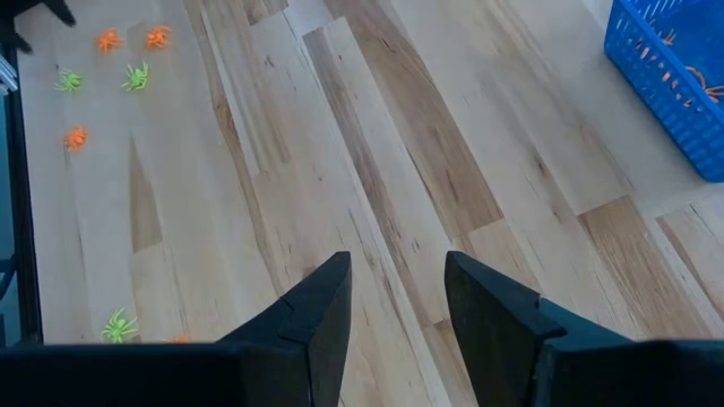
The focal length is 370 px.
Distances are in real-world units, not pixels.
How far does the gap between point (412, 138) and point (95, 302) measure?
31.2 cm

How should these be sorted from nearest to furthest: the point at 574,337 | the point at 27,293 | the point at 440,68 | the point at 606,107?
1. the point at 574,337
2. the point at 606,107
3. the point at 440,68
4. the point at 27,293

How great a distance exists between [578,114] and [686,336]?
6.40 inches

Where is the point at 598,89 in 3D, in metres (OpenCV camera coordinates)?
(0.175, -0.087, 0.276)

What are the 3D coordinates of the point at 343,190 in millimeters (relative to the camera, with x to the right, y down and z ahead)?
(-20, -11, 300)

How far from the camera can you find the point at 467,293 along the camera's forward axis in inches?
3.46

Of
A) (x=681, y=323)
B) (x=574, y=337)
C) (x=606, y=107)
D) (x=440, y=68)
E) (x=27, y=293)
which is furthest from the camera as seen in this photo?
(x=27, y=293)

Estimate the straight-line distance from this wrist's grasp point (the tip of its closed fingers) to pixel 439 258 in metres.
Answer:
0.169

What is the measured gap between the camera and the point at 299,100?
0.329 meters

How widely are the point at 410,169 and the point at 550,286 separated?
0.431 feet

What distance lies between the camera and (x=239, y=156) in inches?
12.92

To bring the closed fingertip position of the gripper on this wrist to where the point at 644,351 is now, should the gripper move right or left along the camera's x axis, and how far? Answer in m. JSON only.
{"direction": "right", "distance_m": 0.020}

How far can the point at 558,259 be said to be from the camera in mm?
254

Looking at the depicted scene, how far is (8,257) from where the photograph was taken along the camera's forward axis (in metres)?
0.353

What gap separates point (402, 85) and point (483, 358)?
0.268 m

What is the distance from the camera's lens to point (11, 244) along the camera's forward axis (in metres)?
0.356

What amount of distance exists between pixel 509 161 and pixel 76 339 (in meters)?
0.394

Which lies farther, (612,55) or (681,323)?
(612,55)

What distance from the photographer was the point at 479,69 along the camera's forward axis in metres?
0.301

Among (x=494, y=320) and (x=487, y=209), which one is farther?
(x=487, y=209)

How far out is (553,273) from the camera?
253 millimetres

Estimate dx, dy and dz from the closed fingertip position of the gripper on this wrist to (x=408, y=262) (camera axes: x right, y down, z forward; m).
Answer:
(0.020, 0.025, 0.166)

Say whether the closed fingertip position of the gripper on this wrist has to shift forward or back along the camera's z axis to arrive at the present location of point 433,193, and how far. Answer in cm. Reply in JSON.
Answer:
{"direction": "forward", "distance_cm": 17.4}

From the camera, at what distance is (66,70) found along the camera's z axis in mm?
401

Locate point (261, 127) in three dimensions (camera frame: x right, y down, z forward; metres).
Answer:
(-0.096, -0.069, 0.331)

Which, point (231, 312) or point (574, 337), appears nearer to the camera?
point (574, 337)

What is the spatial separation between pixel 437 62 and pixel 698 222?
0.718 feet
